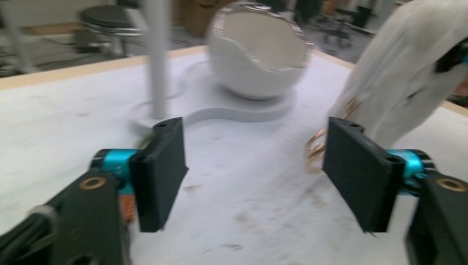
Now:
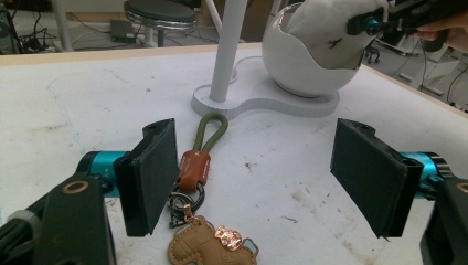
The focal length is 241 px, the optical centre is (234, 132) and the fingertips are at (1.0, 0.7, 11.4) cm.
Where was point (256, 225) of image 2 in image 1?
[194, 258]
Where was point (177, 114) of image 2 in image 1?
[114, 139]
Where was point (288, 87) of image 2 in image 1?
[239, 92]
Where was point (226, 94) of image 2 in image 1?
[167, 109]
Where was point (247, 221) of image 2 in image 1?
[184, 256]
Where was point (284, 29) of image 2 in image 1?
[225, 31]
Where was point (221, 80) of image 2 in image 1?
[157, 96]
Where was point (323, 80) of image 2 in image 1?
[272, 81]
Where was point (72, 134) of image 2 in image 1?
out of view
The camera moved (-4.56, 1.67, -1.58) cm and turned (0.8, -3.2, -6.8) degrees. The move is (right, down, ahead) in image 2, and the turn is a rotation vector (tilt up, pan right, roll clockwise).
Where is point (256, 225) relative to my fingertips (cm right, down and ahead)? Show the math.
In image 1: (194, 258)
Lens distortion: small
Corrected for the turn = (194, 258) rotated by (-0.8, 3.2, 6.8) degrees = (193, 256)
Shift in x = 193 − 256 = -63 px
Pixels from centre = 193 − 234 = -41 px
Depth = (focal length × move right − pixels from centre × move ahead) ÷ shift = (241 × (-4.56) − (-41) × (-1.58)) ÷ (-63) = (-1098.96 − 64.78) ÷ (-63) = -1163.74 ÷ (-63) = 18.5 cm
Right of the camera = (x − centre x) × depth ÷ focal length = (256 − 234) × 18.5 ÷ 241 = 1.7 cm
Down from the camera = (y − centre y) × depth ÷ focal length = (225 − 132) × 18.5 ÷ 241 = 7.1 cm
From the fingertips = (right, down, depth) − fingertips = (1.7, 7.1, 18.5) − (1.0, 0.7, 11.4) = (0.7, 6.4, 7.1) cm
Is that point where the fingertips would close? no
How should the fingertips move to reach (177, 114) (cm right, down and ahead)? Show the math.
In image 1: (114, 139)
Lens distortion: small
Corrected for the turn = (114, 139) rotated by (-0.8, 3.2, 6.8) degrees = (130, 129)
Shift in x = 130 − 177 = -47 px
Pixels from centre = 130 − 234 = -104 px
Depth = (focal length × move right − pixels from centre × move ahead) ÷ shift = (241 × (-4.56) − (-104) × (-1.58)) ÷ (-47) = (-1098.96 − 164.32) ÷ (-47) = -1263.28 ÷ (-47) = 26.9 cm
Right of the camera = (x − centre x) × depth ÷ focal length = (177 − 234) × 26.9 ÷ 241 = -6.4 cm
Down from the camera = (y − centre y) × depth ÷ focal length = (114 − 132) × 26.9 ÷ 241 = -2.0 cm
From the fingertips = (right, down, depth) − fingertips = (-6.4, -2.0, 26.9) − (1.0, 0.7, 11.4) = (-7.4, -2.7, 15.5) cm
Is that point where the fingertips would close? no
